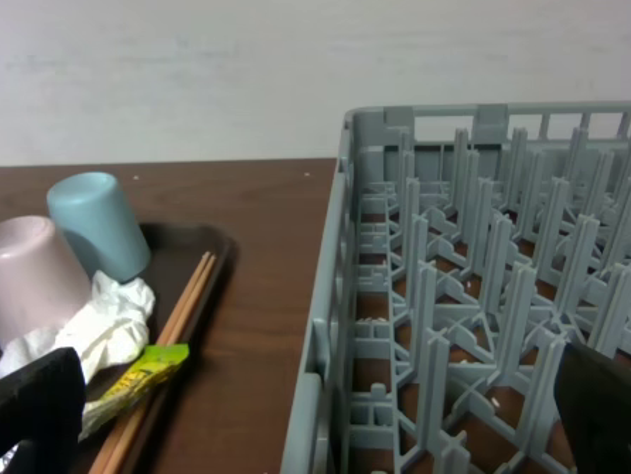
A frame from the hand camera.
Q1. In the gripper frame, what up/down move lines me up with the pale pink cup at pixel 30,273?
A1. 9.1 centimeters down

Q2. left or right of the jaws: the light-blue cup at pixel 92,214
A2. left

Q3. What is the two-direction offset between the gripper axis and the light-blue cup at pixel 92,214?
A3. 18.8 centimeters to the left and 8.0 centimeters down

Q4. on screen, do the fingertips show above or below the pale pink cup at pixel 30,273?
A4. below

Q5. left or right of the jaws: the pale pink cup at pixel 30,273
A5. left

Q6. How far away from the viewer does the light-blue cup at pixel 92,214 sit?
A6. 37.0 centimeters

